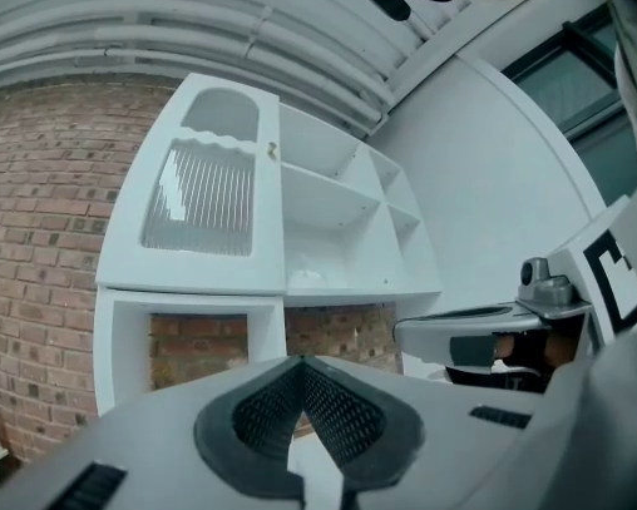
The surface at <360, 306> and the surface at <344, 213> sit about 0.416 m from each other.
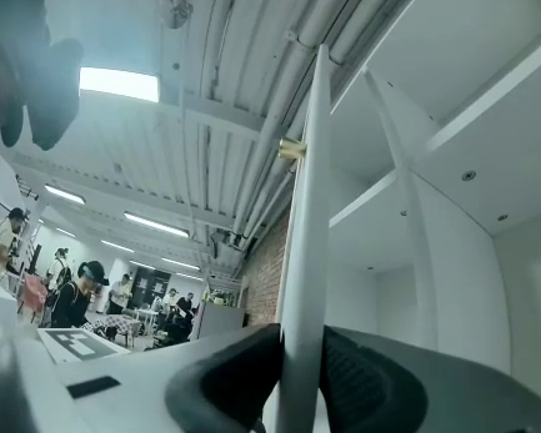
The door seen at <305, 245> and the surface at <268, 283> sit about 1.698 m from each other.
